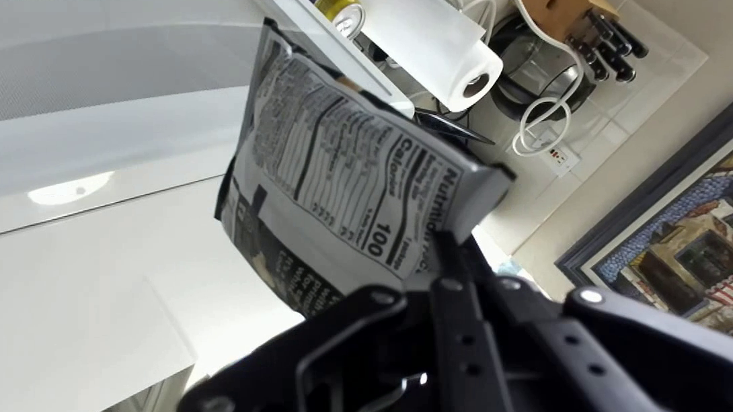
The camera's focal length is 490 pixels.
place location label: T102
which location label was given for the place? The label is T102.
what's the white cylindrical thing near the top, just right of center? It's a roll of paper towels.
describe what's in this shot A black gripper holds a food packet with its nutrition label showing, in a tilted view of a kitchen with paper towels, a knife block, and a framed picture on the wall.
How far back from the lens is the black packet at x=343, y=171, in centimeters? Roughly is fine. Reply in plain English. Estimated at 18cm.
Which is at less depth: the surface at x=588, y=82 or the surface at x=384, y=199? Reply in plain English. The surface at x=384, y=199, I think.
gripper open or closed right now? It's closed on something it's holding.
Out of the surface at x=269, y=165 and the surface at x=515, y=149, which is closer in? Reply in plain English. The closer one is the surface at x=269, y=165.
